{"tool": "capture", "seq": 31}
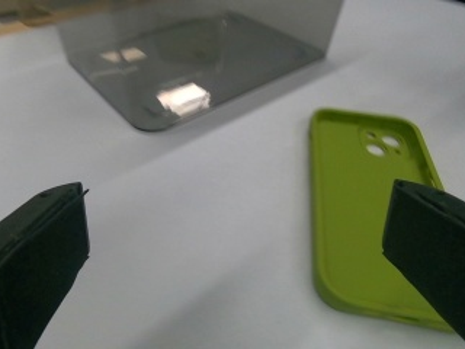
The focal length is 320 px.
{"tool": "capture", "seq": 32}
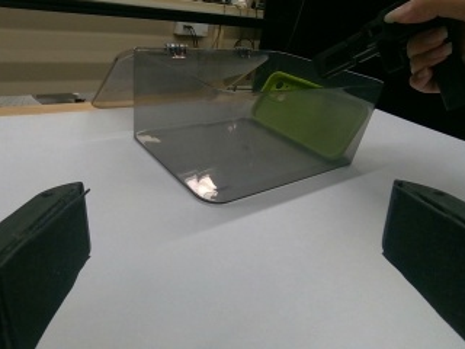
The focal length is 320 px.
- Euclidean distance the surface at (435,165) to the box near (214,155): 338 mm.
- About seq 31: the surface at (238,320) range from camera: 145 mm.
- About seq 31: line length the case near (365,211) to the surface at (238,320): 103 mm.
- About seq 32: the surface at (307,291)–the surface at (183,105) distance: 168 mm.
